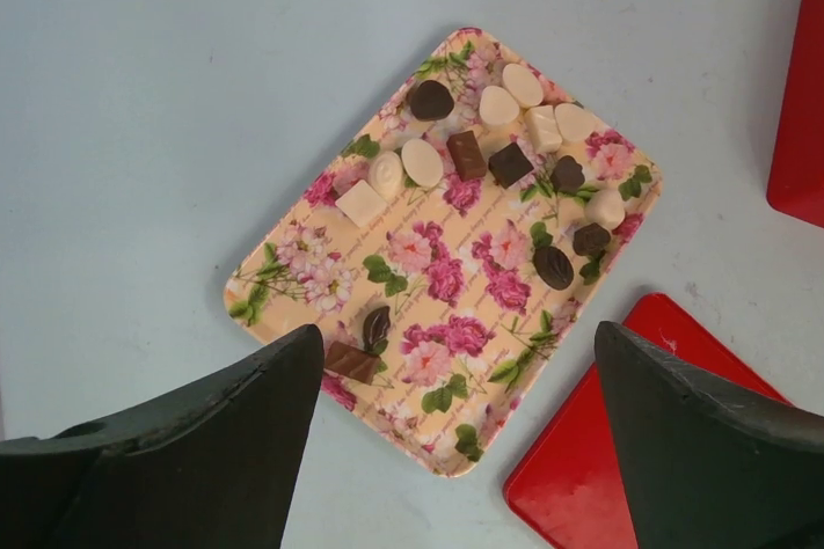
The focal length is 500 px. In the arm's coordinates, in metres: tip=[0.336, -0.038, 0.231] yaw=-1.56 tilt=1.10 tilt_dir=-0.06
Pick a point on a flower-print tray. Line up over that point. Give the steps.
Flower-print tray: at (434, 264)
Where the gripper would land: (421, 358)
Error right in the image ≈ 0.009 m
Error up in the image ≈ 0.069 m
Image right, in the arm's axes = (cos(yaw), sin(yaw)) = (cos(-1.56), sin(-1.56)) = (0.011, -1.000)
Image up, in the arm's axes = (-sin(yaw), cos(yaw)) = (1.000, 0.011)
Move = error right * image right + error up * image up = 0.009 * (0.011, -1.000) + 0.069 * (1.000, 0.011) = (0.069, -0.008) m
Target = tip + move = (0.336, -0.038) + (0.069, -0.008) = (0.405, -0.046) m
Distance to move = sqrt(0.069^2 + (-0.008)^2) = 0.069 m
Already lined up (within 0.02 m)? 0.069 >= 0.02, so no
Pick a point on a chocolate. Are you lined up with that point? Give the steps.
Chocolate: at (461, 144)
Where the gripper would land: (421, 358)
Error right in the image ≈ 0.028 m
Error up in the image ≈ 0.161 m
Image right, in the arm's axes = (cos(yaw), sin(yaw)) = (cos(-1.56), sin(-1.56)) = (0.011, -1.000)
Image up, in the arm's axes = (-sin(yaw), cos(yaw)) = (1.000, 0.011)
Move = error right * image right + error up * image up = 0.028 * (0.011, -1.000) + 0.161 * (1.000, 0.011) = (0.161, -0.026) m
Target = tip + move = (0.336, -0.038) + (0.161, -0.026) = (0.497, -0.064) m
Distance to move = sqrt(0.161^2 + (-0.026)^2) = 0.163 m
Lined up (within 0.02 m)? 0.163 >= 0.02, so no
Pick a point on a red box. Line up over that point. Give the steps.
Red box: at (809, 195)
Where the gripper would land: (421, 358)
Error right in the image ≈ 0.307 m
Error up in the image ≈ 0.127 m
Image right, in the arm's axes = (cos(yaw), sin(yaw)) = (cos(-1.56), sin(-1.56)) = (0.011, -1.000)
Image up, in the arm's axes = (-sin(yaw), cos(yaw)) = (1.000, 0.011)
Move = error right * image right + error up * image up = 0.307 * (0.011, -1.000) + 0.127 * (1.000, 0.011) = (0.130, -0.306) m
Target = tip + move = (0.336, -0.038) + (0.130, -0.306) = (0.466, -0.344) m
Distance to move = sqrt(0.130^2 + (-0.306)^2) = 0.332 m
Already lined up (within 0.02 m)? 0.332 >= 0.02, so no
